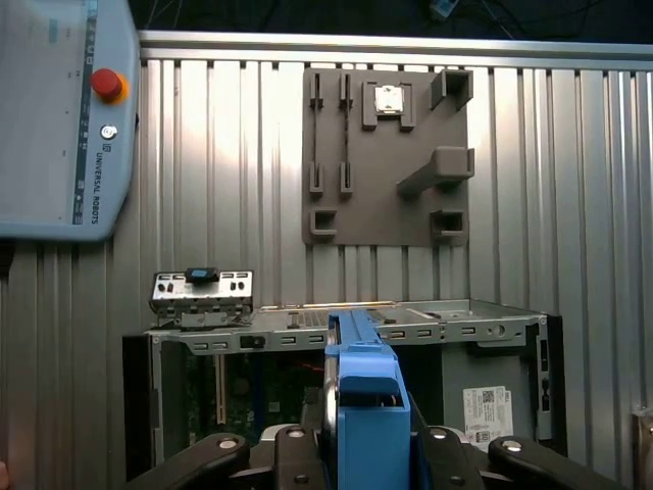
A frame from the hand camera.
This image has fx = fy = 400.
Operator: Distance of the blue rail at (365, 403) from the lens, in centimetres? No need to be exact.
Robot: ~12 cm.
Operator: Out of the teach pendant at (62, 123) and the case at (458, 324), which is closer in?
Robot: The case.
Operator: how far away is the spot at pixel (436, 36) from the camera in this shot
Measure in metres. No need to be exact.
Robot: ~1.37 m.
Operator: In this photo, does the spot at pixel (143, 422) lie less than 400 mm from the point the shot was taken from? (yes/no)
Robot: Yes.
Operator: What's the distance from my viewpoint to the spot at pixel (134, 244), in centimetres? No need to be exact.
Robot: ~48 cm.
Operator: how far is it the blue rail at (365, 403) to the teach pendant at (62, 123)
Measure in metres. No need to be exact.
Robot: ~0.49 m.
